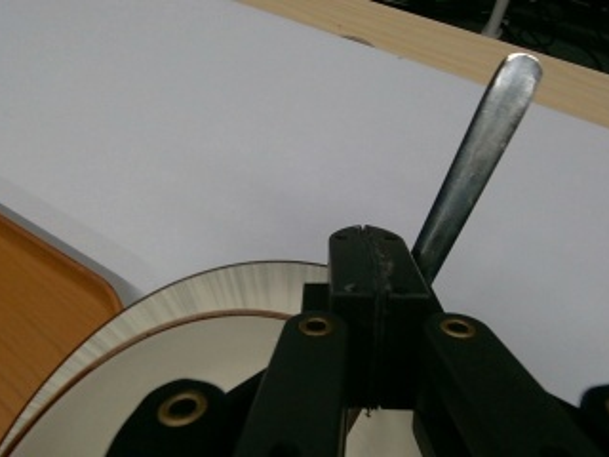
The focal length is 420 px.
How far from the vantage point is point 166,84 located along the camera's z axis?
0.942 feet

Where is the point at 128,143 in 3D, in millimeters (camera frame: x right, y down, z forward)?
(-107, -52, 256)

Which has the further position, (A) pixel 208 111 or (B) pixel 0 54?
(B) pixel 0 54

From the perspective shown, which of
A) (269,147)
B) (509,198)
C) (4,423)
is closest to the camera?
(4,423)

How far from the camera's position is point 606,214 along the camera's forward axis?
8.69 inches

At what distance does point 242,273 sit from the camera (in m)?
0.173

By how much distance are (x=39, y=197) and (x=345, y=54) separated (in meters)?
0.221

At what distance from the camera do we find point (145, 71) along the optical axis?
29.5 centimetres

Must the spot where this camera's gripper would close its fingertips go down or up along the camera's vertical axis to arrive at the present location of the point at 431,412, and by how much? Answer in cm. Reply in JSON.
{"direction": "down", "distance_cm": 2.6}

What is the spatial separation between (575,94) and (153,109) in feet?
1.016

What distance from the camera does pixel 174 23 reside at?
0.329 metres

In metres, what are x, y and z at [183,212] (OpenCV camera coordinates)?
(-0.065, -0.009, 0.227)

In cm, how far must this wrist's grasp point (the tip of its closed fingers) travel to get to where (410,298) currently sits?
3.6

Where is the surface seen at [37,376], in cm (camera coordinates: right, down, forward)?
(-11.2, 6.2, 17.7)

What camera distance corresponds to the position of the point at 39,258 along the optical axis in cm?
20.7

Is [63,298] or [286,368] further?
[63,298]

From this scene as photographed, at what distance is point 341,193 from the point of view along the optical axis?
0.764 ft

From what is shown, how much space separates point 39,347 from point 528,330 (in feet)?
0.719

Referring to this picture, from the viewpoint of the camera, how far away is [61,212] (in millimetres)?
230

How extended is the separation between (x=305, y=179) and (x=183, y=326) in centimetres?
13.9

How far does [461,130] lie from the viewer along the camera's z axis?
25.8 cm

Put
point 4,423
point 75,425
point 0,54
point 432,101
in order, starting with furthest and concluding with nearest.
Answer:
point 0,54 → point 432,101 → point 4,423 → point 75,425

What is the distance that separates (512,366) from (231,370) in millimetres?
75

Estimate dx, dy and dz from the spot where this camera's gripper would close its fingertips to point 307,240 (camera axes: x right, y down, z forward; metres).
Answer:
(-0.012, 0.000, 0.104)

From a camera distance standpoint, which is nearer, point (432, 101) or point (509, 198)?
point (509, 198)

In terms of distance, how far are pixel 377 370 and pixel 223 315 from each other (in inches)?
2.07

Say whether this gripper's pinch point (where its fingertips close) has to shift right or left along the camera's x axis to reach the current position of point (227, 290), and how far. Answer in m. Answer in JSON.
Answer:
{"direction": "left", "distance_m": 0.045}
